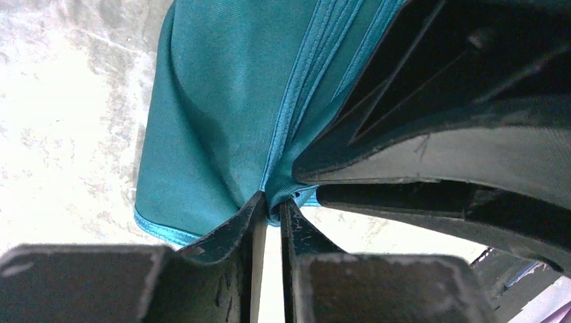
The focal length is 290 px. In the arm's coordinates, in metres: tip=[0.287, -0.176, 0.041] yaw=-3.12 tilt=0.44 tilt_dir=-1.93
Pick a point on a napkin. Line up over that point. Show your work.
Napkin: pixel (215, 121)
Spot straight below the gripper: (269, 183)
Gap right in the picture ≈ -0.026 m
Gap up in the picture ≈ 0.034 m
Picture right, in the arm's axes = (cos(yaw), sin(yaw)) = (cos(-3.12), sin(-3.12)) = (-1.000, -0.022)
Picture up, in the arm's axes = (-sin(yaw), cos(yaw)) = (0.022, -1.000)
Move = gap right × picture right + gap up × picture up = -0.026 × (-1.000, -0.022) + 0.034 × (0.022, -1.000) = (0.027, -0.033) m
New position = tip + move = (0.287, -0.176) + (0.027, -0.033) = (0.314, -0.209) m
Distance to move = √(0.027² + (-0.033)²) = 0.043 m
Lined up already (within 0.02 m)? 0.043 ≥ 0.02, so no
